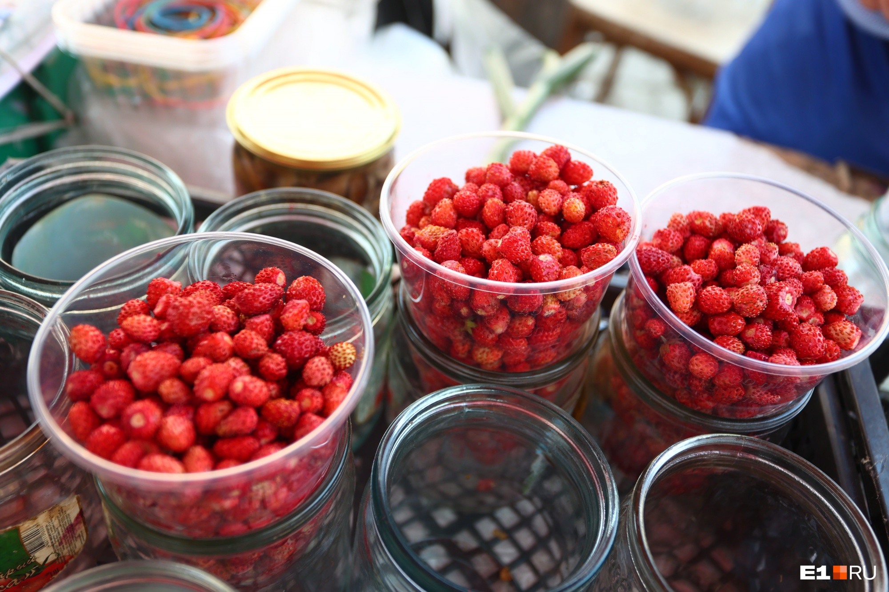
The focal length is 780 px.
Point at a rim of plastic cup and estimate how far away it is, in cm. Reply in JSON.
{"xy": [189, 477], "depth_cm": 22.7}
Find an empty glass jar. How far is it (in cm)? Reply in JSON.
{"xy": [339, 248], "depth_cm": 38.6}
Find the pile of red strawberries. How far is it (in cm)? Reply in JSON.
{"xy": [206, 374], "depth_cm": 24.7}
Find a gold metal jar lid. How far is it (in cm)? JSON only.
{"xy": [313, 119], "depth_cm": 40.1}
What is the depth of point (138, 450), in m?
0.237
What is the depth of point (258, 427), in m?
0.250
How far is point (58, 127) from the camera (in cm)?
50.1
